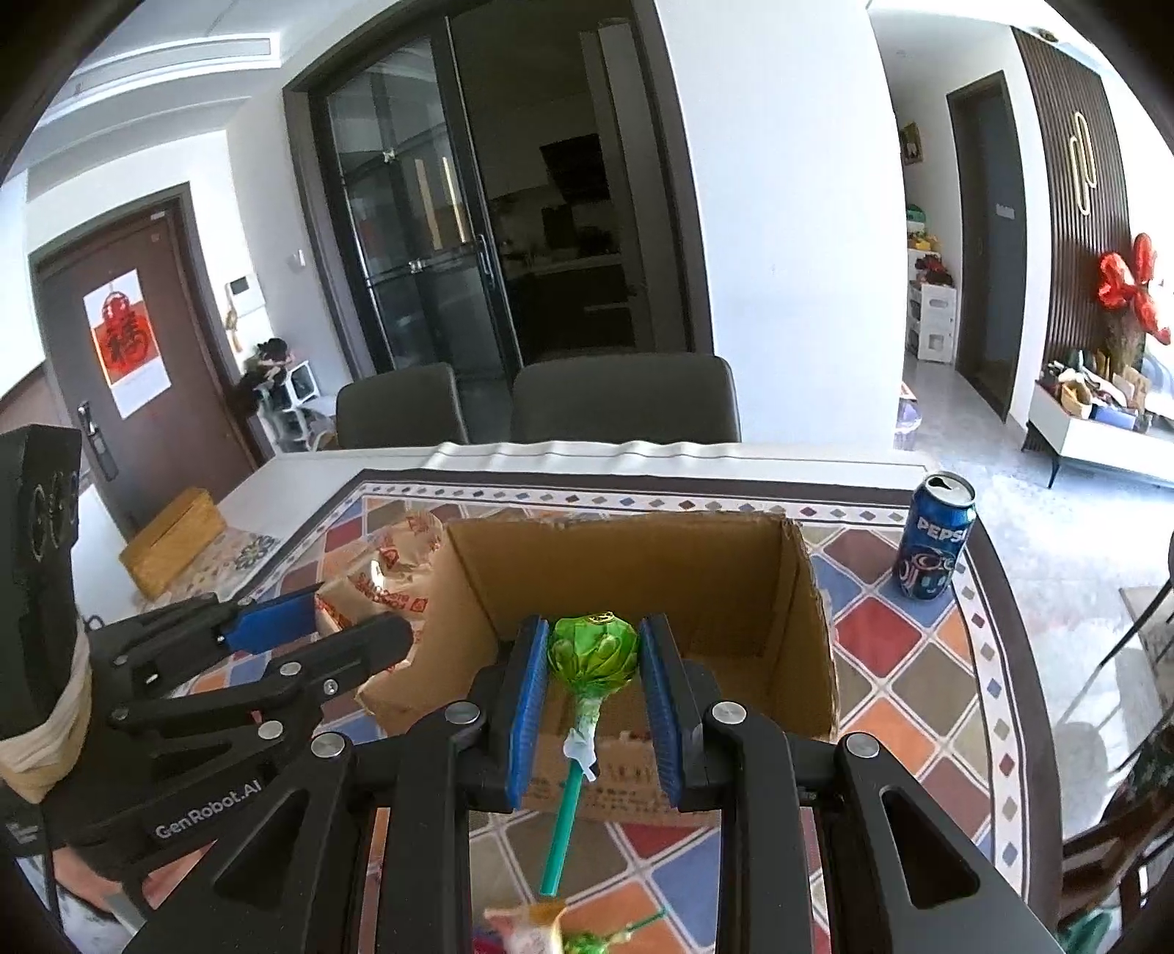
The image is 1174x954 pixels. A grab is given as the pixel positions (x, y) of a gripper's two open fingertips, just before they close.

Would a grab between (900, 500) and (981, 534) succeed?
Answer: Yes

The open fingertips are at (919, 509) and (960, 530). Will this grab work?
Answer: No

